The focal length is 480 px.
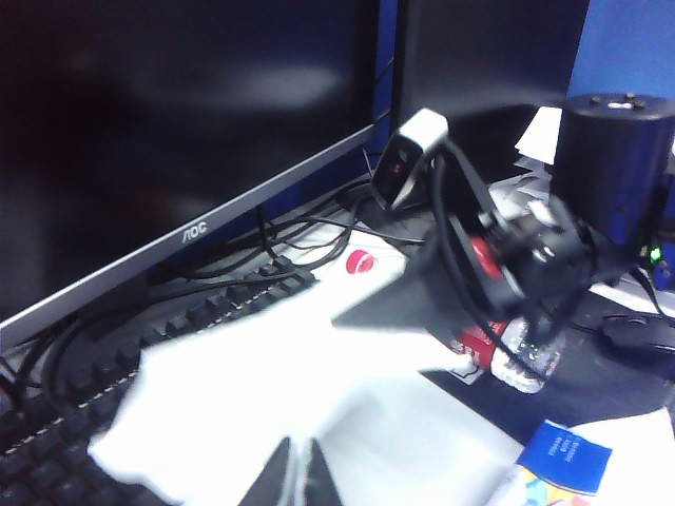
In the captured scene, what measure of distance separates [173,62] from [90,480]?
0.858 feet

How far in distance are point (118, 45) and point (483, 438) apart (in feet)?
1.20

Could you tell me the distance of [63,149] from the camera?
255 mm

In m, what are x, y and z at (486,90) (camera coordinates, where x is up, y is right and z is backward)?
(0.211, 0.180, -0.619)

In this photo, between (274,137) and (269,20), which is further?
(274,137)

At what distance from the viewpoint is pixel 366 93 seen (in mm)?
544

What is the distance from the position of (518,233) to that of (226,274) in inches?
13.98

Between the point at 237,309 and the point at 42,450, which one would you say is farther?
the point at 237,309

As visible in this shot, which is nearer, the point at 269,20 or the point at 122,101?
the point at 122,101

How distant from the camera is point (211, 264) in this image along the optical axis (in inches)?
21.73

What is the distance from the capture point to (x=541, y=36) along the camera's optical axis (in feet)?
2.06

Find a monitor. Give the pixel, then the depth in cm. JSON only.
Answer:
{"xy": [191, 157], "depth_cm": 33.6}

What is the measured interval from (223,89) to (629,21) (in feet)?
1.95

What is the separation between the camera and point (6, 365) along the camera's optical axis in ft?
1.27

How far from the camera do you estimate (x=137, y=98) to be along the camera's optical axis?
28.7cm

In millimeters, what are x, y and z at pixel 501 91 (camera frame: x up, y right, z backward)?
(216, 205, -637)

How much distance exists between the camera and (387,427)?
0.38 m

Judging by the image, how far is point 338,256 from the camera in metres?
0.59
